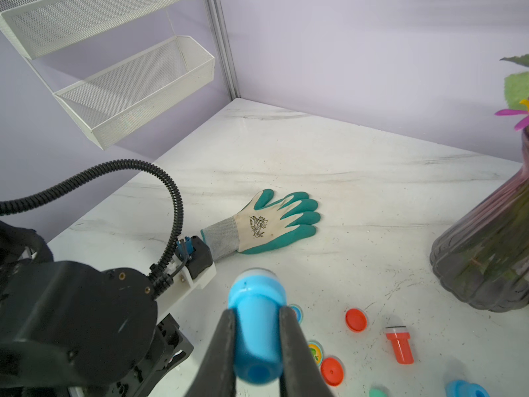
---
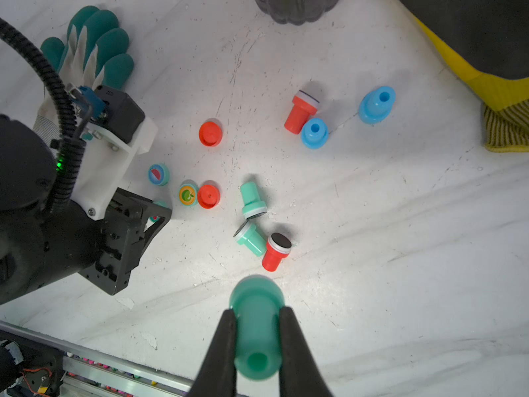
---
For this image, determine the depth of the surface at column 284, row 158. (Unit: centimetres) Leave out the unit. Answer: 24.2
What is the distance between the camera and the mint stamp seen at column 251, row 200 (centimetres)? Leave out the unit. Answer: 23.4
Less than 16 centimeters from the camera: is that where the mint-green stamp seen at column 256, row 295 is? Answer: yes
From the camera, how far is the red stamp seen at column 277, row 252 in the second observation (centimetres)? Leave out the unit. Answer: 22.6
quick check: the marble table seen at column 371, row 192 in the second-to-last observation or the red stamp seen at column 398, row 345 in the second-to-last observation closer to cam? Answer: red stamp
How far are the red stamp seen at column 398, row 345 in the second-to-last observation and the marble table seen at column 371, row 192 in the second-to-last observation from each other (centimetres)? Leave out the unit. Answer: 24.7
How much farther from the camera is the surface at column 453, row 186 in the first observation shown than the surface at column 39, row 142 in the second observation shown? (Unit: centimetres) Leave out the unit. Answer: 32.4
